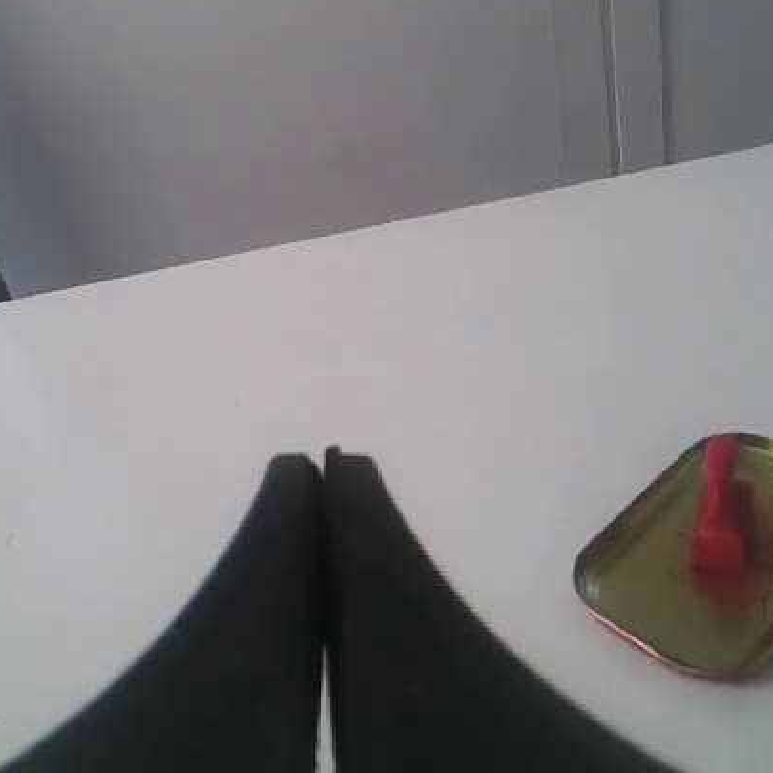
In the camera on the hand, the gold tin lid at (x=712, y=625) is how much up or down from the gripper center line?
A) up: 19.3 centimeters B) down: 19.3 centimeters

B) down: 19.3 centimeters

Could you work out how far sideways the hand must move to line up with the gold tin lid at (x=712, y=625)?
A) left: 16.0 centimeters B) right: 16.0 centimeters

B) right: 16.0 centimeters

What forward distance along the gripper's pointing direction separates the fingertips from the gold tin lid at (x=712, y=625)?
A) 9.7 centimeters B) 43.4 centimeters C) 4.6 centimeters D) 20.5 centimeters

D) 20.5 centimeters

